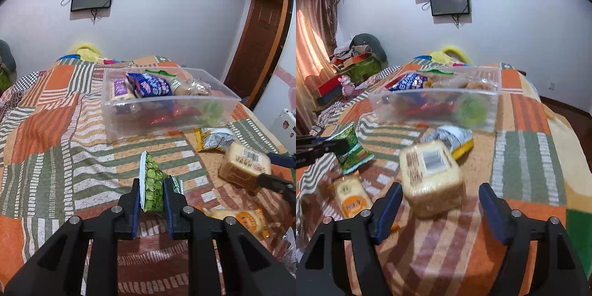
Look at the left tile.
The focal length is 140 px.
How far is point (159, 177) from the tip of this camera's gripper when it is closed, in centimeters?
1.8

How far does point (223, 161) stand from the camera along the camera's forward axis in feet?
0.57

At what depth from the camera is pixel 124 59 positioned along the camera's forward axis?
1.33 m

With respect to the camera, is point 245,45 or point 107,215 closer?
point 107,215

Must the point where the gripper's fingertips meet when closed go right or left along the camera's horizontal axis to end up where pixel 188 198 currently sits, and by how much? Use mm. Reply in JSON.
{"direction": "right", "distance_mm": 45}

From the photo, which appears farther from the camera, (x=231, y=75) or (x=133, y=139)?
(x=231, y=75)

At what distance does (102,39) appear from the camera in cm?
104.7

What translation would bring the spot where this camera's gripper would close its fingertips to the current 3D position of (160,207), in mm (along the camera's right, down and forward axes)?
(5, 12, -28)

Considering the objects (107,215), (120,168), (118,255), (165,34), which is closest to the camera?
(107,215)

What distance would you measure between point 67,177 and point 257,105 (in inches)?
57.34

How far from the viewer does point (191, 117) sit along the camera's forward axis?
0.23 meters

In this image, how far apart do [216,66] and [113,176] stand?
227.8cm

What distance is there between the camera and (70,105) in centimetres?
32.0

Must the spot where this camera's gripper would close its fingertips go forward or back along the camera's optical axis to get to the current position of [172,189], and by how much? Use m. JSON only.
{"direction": "back", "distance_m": 0.031}

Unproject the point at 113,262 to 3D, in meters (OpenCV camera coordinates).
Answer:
(-0.015, 0.047, 0.042)

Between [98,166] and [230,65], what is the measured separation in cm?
238.8

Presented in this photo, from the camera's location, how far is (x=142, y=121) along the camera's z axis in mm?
209

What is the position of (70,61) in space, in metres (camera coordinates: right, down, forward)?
(-0.392, -0.426, 0.520)

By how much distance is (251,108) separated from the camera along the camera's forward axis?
103.2 centimetres

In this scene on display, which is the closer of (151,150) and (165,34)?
(151,150)

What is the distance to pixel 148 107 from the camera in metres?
0.19

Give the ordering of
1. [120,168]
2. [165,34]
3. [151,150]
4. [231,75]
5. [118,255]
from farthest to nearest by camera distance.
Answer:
[231,75], [165,34], [151,150], [120,168], [118,255]

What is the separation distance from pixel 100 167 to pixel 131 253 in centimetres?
11.6

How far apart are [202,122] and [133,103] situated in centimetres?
13.8

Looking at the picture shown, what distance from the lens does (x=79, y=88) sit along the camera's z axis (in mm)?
446

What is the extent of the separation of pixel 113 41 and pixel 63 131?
1.41 m

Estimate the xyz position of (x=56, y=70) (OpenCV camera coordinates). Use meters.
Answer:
(-0.424, -0.352, 0.468)
